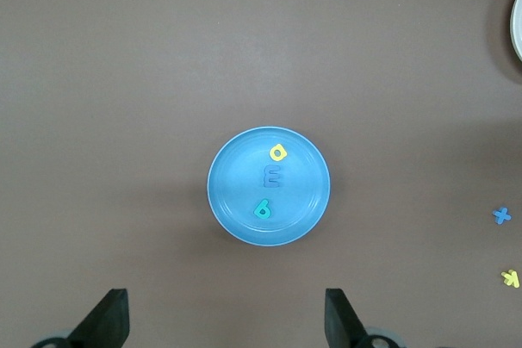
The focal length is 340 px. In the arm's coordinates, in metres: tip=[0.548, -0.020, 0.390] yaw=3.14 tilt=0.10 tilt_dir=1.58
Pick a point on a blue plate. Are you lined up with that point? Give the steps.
Blue plate: at (268, 175)
Where the gripper would land: (242, 163)
Error right in the image ≈ 0.043 m
Error up in the image ≈ -0.020 m
Image right, in the arm's axes = (cos(yaw), sin(yaw)) = (cos(3.14), sin(3.14)) = (-1.000, 0.002)
Image up, in the arm's axes = (-sin(yaw), cos(yaw)) = (-0.002, -1.000)
Move = error right × image right + error up × image up = 0.043 × (-1.000, 0.002) + (-0.020) × (-0.002, -1.000) = (-0.043, 0.020) m
Target = tip + move = (0.548, -0.020) + (-0.043, 0.020) = (0.505, 0.000) m
Distance to move = √((-0.043)² + 0.020²) = 0.047 m
Lined up (within 0.02 m)? 0.047 ≥ 0.02, so no
